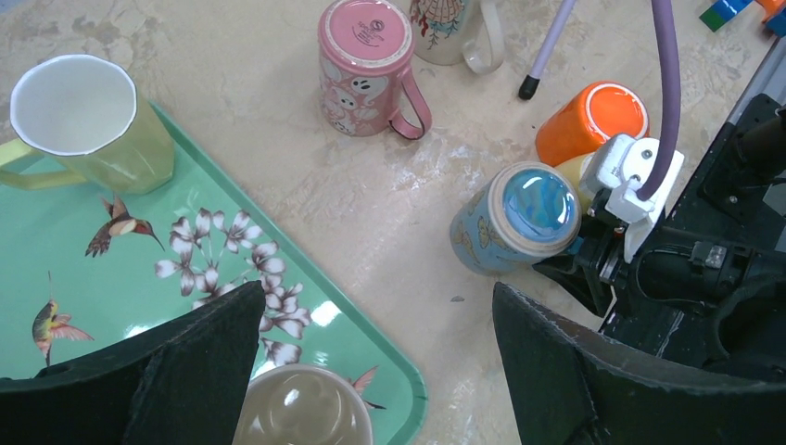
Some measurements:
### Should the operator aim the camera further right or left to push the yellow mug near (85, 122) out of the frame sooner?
right

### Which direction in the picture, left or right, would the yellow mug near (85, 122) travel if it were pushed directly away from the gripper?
left

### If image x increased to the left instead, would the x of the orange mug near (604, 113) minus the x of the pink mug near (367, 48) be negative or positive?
negative

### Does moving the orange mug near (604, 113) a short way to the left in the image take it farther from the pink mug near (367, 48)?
no

